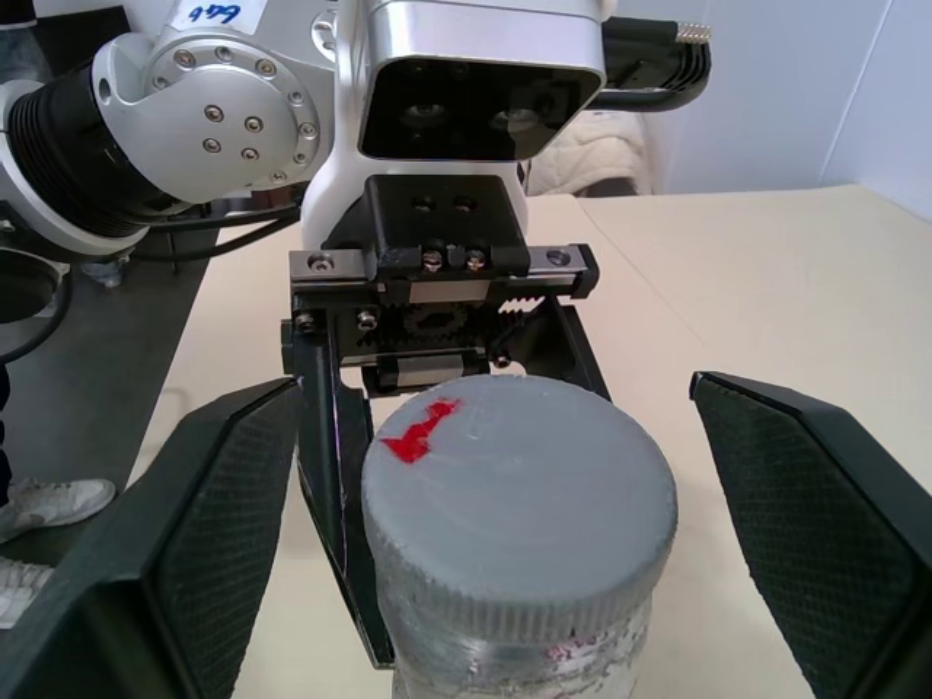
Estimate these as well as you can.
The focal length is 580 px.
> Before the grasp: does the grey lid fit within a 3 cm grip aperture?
No.
